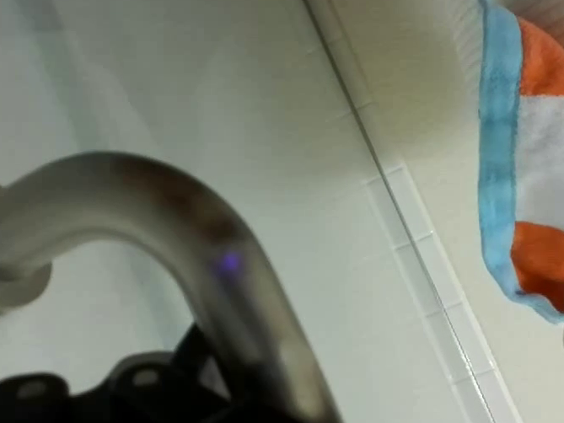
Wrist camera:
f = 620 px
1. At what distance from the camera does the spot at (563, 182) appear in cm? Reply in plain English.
Around 37.5 cm.
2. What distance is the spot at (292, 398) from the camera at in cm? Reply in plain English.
Roughly 12.0 cm from the viewpoint.
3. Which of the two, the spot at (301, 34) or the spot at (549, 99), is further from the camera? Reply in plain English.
The spot at (301, 34) is further.
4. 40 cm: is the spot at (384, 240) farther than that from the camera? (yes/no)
Yes
